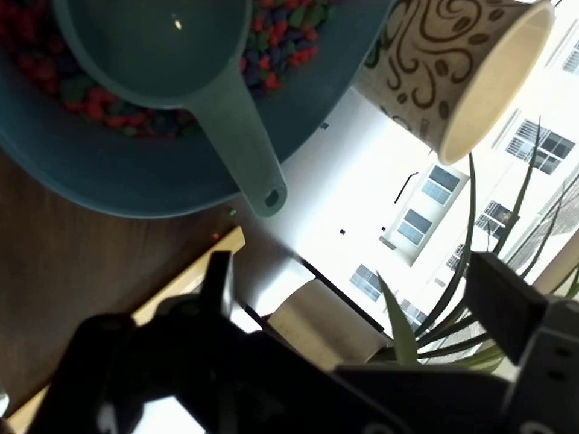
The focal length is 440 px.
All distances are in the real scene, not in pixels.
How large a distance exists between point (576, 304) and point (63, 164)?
15.3 cm

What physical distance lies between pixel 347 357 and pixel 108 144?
1.088 ft

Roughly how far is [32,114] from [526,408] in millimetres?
145

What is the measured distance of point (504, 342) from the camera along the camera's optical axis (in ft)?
0.459

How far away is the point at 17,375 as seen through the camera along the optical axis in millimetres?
268

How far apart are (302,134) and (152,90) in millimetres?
89

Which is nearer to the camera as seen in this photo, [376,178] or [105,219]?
[105,219]

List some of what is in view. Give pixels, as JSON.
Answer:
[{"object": "spoon", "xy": [239, 135]}]

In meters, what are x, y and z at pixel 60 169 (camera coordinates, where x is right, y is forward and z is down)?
(-0.070, 0.132, -0.015)

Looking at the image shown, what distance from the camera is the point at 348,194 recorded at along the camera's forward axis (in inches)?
19.28

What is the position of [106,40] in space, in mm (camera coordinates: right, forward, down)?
(-57, 136, -55)

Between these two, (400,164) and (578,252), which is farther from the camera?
(578,252)

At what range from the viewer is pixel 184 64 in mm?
146

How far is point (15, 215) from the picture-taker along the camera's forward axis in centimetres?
19.8

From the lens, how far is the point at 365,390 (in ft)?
0.288

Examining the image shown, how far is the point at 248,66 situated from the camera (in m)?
0.191

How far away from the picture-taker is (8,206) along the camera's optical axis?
192mm

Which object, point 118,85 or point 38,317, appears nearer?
point 118,85
